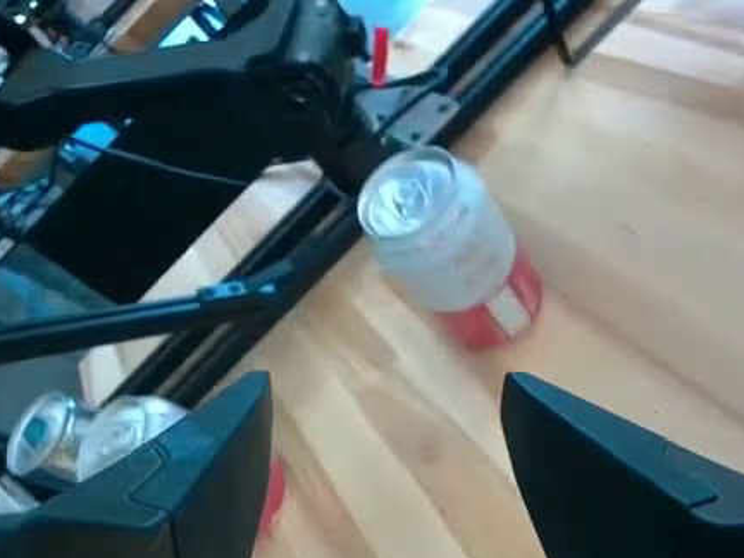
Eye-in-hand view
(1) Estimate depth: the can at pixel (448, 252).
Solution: From the viewpoint of this photo, the can at pixel (448, 252) is 27 cm away.
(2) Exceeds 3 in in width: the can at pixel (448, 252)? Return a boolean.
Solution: false
